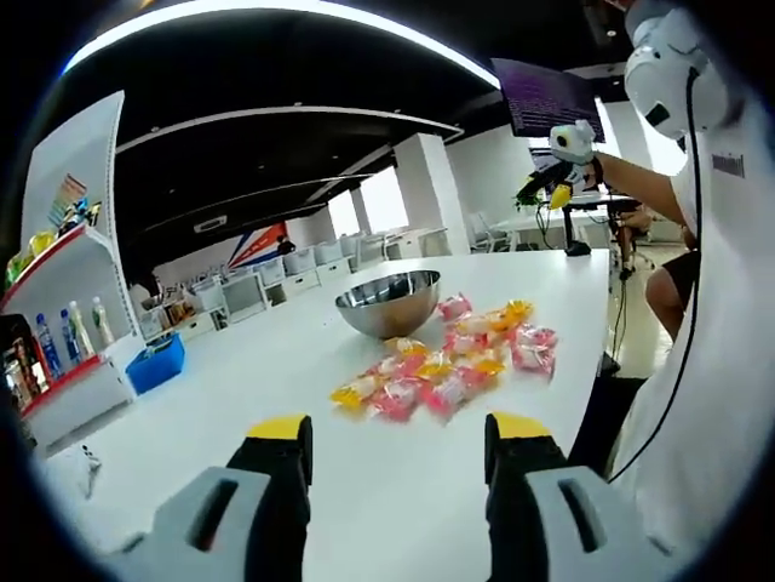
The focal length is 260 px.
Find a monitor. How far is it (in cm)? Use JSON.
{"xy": [537, 112], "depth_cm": 68.9}
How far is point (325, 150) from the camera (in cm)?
386.4
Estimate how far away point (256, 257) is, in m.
5.91
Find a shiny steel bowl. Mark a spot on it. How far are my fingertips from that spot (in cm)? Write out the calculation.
Where the fingertips would meet: pixel (392, 393), depth ≈ 12.4 cm
Shiny steel bowl: pixel (385, 308), depth ≈ 37.8 cm
Forward = object depth − fingertip depth = 37.8 − 12.4 = 25.4 cm
Right of the fingertips ≈ -1.5 cm
Down from the fingertips ≈ -3.1 cm
Straight-line distance = √(forward² + right² + down²) = √(25.4² + (-1.5)² + (-3.1)²) = 25.6 cm
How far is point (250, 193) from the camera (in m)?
4.29
